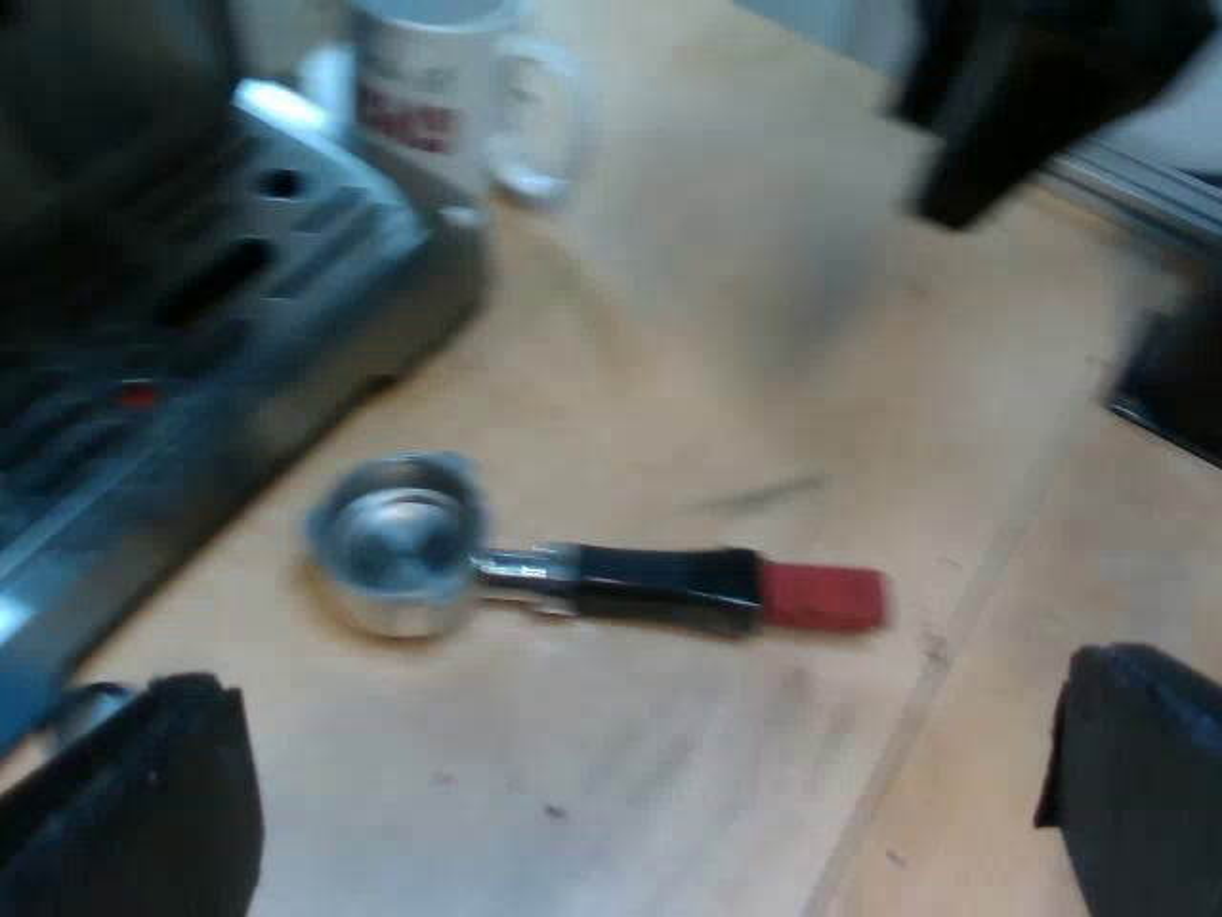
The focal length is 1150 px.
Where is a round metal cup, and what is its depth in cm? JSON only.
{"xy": [401, 526], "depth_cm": 41.9}
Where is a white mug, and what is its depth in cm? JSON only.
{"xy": [434, 58], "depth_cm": 48.5}
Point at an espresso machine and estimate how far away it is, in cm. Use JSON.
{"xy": [218, 277], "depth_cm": 43.0}
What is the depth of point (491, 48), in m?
0.490
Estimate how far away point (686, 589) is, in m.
0.416
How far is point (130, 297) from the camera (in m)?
0.415
